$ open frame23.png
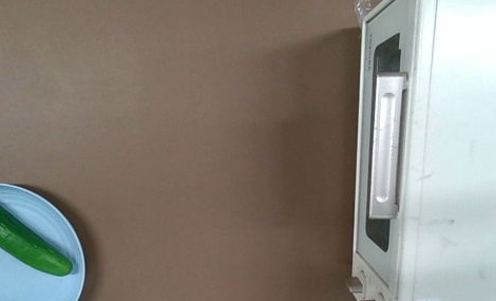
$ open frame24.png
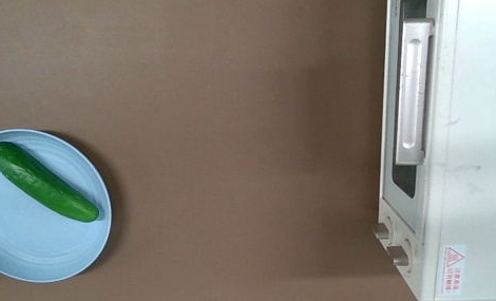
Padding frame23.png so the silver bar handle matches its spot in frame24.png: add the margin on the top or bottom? bottom
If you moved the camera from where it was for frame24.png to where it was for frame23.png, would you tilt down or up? up
